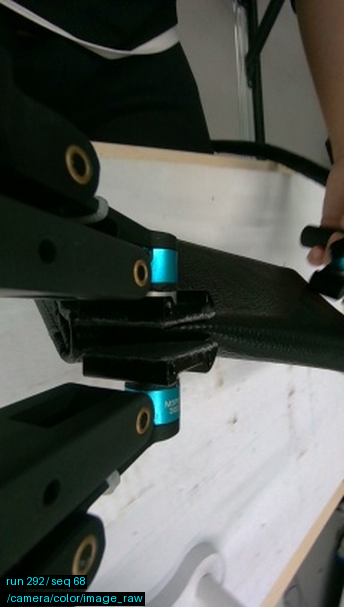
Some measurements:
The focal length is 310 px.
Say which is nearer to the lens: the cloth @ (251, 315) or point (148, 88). The cloth @ (251, 315).
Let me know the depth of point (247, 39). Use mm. 1317 millimetres.
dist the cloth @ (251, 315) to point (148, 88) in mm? 353 millimetres.
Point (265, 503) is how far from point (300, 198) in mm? 386 millimetres.
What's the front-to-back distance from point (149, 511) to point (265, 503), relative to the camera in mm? 118 millimetres.
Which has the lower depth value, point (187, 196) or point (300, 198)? Point (187, 196).
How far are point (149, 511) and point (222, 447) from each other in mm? 96 millimetres.
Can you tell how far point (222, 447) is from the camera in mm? 316 millimetres.
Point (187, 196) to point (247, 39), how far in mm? 1497 millimetres.
